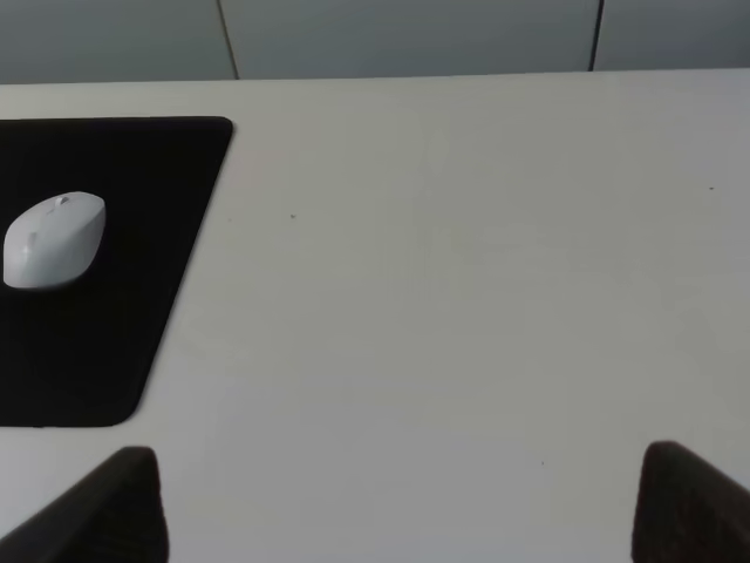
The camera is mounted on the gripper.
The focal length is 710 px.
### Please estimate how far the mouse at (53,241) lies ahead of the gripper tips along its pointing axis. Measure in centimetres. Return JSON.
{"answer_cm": 38.0}

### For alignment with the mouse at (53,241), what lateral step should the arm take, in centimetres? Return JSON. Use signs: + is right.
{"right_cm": -21.6}

